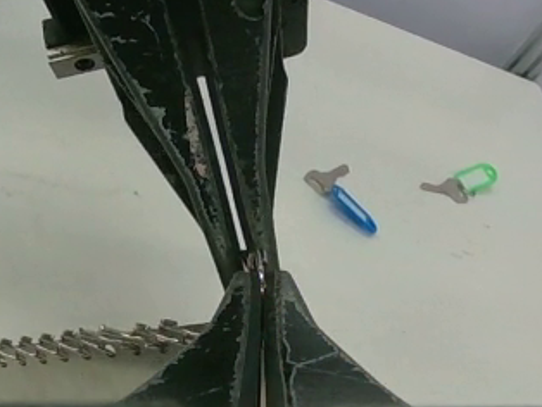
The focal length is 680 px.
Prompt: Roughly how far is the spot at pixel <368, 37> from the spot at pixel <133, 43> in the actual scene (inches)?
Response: 23.8 in

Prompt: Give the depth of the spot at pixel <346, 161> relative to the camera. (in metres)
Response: 0.556 m

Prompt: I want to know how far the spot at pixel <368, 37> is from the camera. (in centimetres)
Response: 71.7 cm

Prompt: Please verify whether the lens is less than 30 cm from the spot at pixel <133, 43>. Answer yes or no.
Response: yes

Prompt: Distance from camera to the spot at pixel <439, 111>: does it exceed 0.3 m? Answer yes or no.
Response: yes

